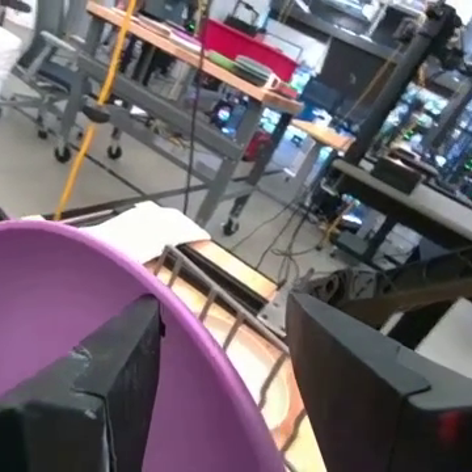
Does the purple plate at pixel 39,315 lie left or right of the jaws?
Answer:
Left.
quick one: wrist camera frame, up or down for the fingers to point at the purple plate at pixel 39,315
Answer:
Down.
depth from camera for the purple plate at pixel 39,315
A rough figure will do.
Answer:
162mm.
